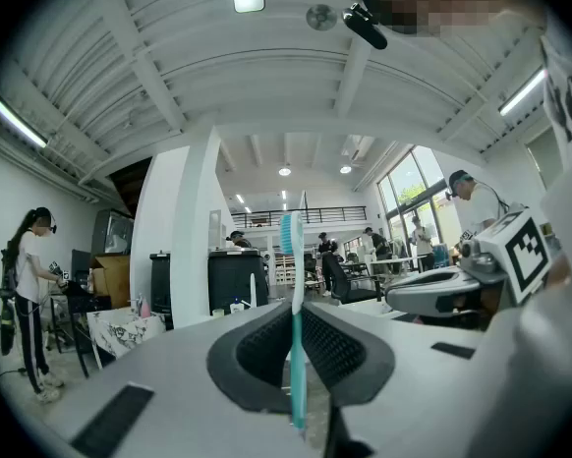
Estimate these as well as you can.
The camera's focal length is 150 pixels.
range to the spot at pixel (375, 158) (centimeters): 497.9
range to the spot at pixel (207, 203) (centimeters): 131.5
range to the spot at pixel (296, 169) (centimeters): 724.0
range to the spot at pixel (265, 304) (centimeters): 132.5
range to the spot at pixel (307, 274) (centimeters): 397.1
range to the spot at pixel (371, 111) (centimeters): 139.5
